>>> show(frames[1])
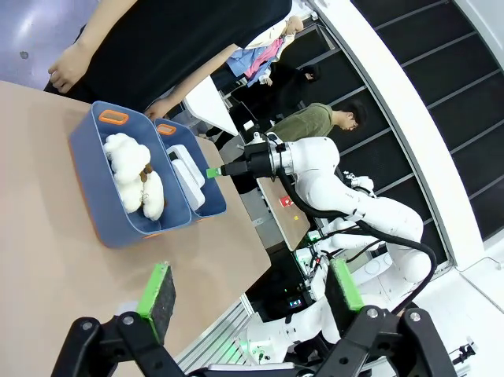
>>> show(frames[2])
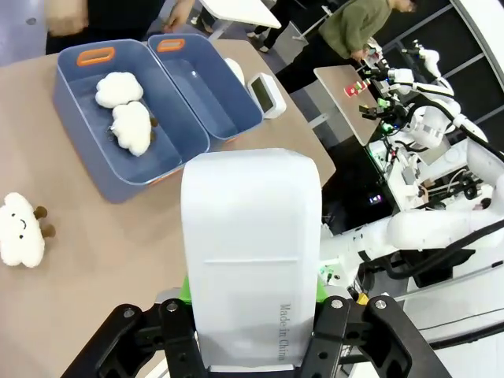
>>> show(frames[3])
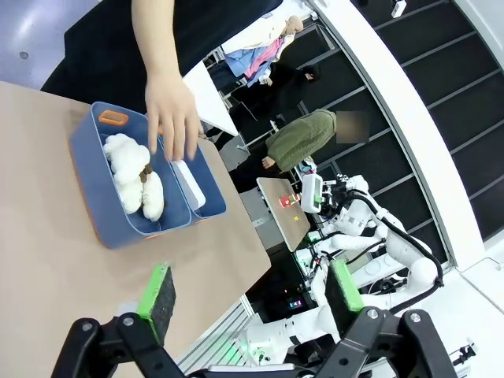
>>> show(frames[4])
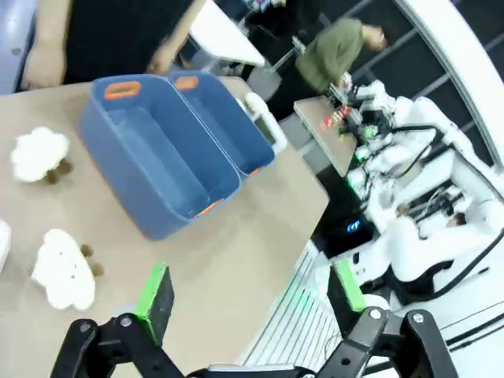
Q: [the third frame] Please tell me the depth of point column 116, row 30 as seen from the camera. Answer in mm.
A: 550 millimeters
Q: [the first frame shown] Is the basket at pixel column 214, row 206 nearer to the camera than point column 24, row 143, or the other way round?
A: point column 24, row 143
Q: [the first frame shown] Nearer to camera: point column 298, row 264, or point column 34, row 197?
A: point column 34, row 197
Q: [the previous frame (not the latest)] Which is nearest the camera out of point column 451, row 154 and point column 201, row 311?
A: point column 201, row 311
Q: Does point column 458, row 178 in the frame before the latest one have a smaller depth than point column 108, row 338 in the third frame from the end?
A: no
